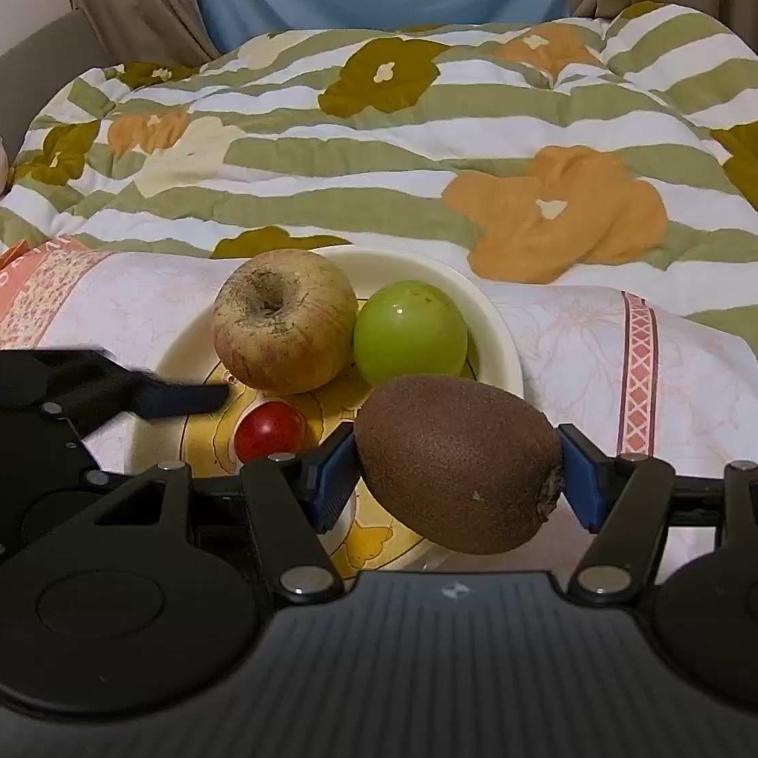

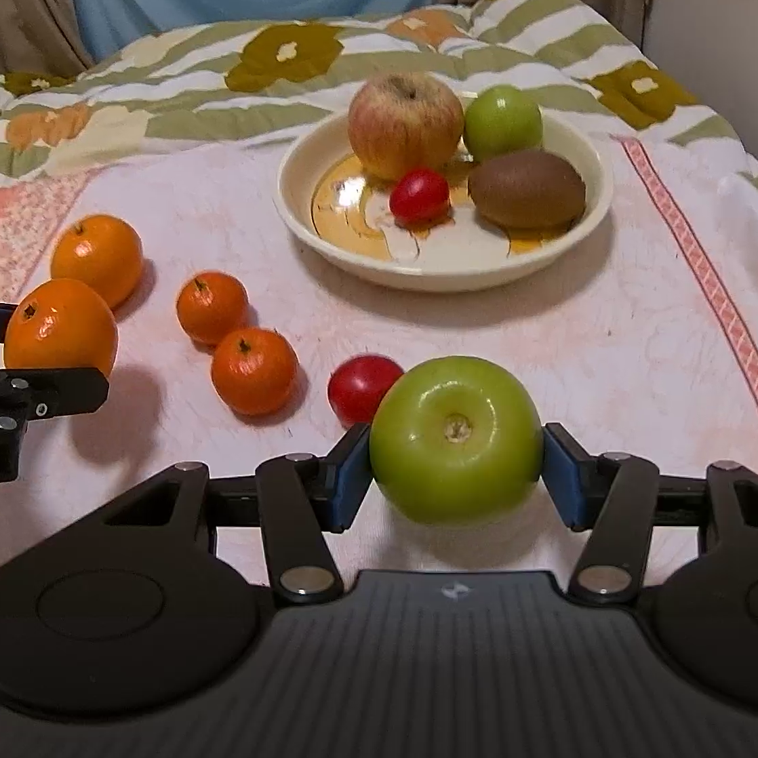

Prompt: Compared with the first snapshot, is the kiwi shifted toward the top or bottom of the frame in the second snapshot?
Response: top

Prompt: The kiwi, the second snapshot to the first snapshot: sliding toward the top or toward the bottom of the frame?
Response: toward the bottom

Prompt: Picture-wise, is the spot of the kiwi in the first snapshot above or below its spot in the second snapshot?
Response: below

